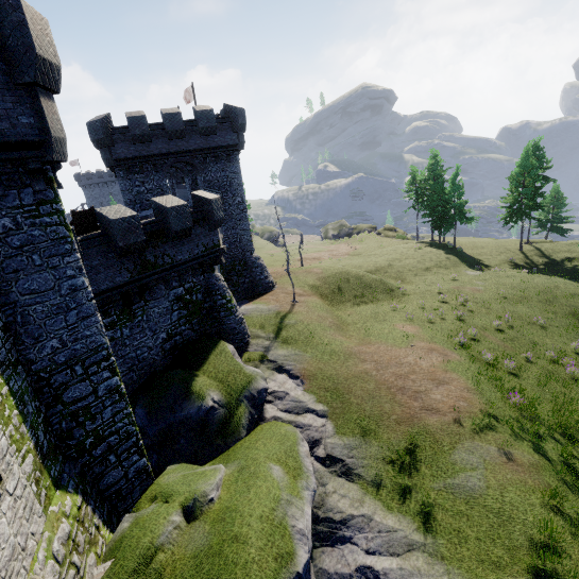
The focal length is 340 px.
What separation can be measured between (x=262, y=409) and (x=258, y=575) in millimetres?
9168

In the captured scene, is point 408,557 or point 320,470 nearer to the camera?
point 408,557

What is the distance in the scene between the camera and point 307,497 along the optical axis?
12.0m

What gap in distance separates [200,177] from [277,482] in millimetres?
24009

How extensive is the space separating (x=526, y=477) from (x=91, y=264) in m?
19.0

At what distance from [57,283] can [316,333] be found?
16.5 meters

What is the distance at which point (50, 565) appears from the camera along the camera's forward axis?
25.0ft

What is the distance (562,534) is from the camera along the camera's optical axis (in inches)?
404

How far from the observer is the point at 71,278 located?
10.1 meters

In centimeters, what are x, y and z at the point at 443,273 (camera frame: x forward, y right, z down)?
(3679, 1614, -173)

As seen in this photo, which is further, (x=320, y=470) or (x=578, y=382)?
(x=578, y=382)

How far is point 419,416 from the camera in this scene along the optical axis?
15.9 m

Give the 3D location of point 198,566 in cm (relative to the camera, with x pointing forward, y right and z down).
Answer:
(908, -245, 738)

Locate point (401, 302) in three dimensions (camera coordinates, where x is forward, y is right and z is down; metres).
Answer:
(30.69, 9.78, 1.09)

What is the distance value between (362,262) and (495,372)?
23.2 meters

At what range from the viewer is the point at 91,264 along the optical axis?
14.9m

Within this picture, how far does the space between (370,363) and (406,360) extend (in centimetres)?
207

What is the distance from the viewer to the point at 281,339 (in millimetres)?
22926

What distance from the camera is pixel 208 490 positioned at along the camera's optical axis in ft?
37.8

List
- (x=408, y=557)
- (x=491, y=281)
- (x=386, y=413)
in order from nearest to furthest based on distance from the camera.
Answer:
(x=408, y=557), (x=386, y=413), (x=491, y=281)

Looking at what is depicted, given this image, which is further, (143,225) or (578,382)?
(578,382)

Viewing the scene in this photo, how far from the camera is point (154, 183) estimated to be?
26343 mm

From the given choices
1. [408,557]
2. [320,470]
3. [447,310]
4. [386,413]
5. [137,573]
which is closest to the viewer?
[137,573]
